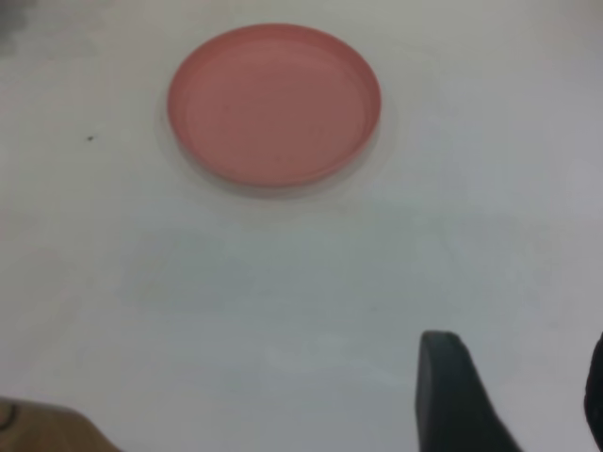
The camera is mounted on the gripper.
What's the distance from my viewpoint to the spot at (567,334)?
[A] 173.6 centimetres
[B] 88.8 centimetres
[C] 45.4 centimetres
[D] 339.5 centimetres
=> C
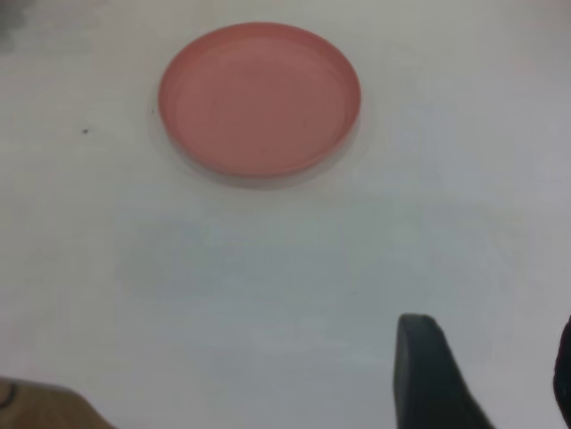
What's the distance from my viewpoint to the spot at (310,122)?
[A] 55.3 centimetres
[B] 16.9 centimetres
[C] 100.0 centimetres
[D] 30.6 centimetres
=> A
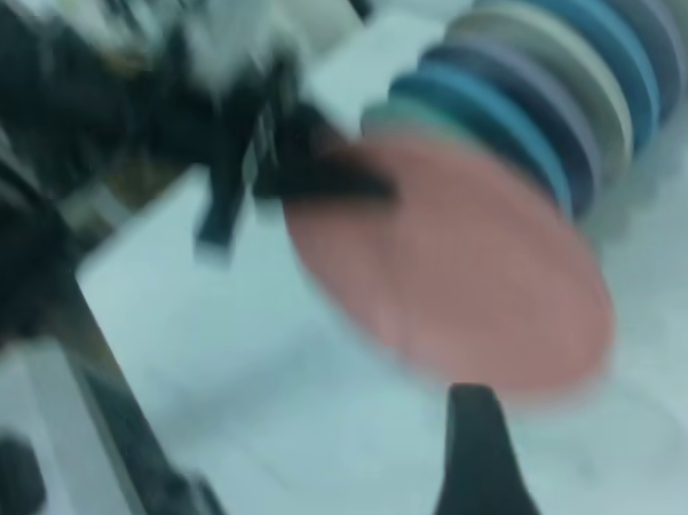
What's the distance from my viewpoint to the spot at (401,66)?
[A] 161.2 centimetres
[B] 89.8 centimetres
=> B
